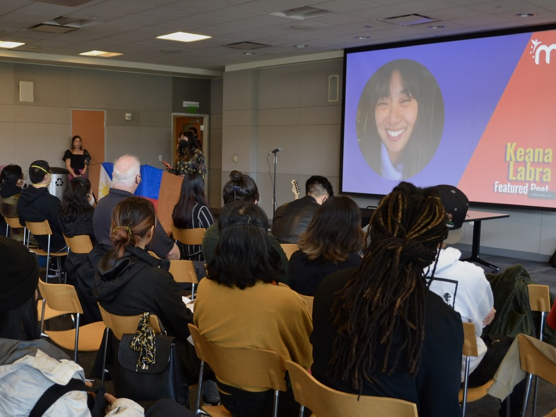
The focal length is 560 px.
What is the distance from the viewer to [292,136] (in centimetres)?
1100

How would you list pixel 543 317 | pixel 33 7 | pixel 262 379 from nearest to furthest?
pixel 262 379 < pixel 543 317 < pixel 33 7

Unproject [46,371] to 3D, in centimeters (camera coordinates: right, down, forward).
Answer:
(-49, 34, 119)

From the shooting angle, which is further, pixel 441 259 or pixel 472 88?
pixel 472 88

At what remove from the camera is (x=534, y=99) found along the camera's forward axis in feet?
24.4

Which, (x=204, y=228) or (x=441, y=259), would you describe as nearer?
(x=441, y=259)

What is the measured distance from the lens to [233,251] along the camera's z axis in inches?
90.8

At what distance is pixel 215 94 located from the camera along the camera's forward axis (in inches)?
544

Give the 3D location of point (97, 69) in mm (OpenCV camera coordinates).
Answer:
(-3972, -3066, 12446)

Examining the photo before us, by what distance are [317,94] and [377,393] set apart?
922 cm

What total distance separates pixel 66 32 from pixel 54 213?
407 centimetres

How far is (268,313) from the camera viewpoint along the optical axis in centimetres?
222

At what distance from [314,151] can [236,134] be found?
2115mm

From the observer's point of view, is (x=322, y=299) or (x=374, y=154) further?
(x=374, y=154)

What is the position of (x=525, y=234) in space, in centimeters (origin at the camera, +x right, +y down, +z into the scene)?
(348, 36, 780)

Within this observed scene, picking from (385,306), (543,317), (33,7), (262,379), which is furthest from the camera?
(33,7)

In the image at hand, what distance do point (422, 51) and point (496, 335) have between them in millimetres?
6747

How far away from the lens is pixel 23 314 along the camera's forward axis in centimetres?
135

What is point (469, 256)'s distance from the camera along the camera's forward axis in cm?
792

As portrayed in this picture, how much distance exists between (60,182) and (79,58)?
8.37 ft

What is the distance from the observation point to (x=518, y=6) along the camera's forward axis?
6.47 meters

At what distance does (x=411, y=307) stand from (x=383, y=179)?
8.01 metres

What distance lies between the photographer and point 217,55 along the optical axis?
421 inches
